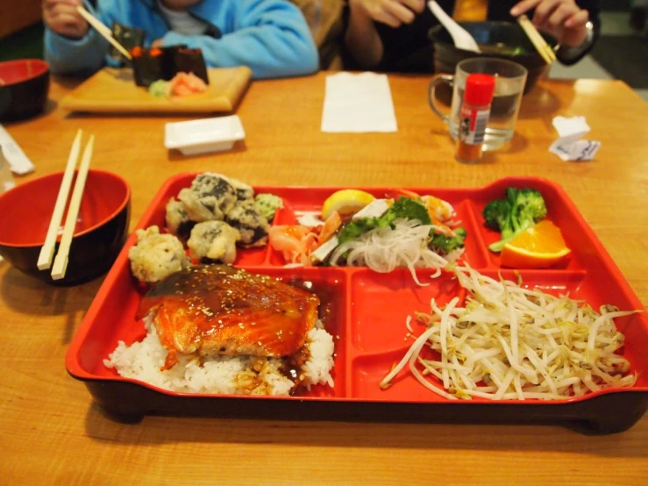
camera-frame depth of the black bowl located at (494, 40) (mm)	892
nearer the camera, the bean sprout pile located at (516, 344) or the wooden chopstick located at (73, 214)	bean sprout pile
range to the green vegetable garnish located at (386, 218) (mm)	550
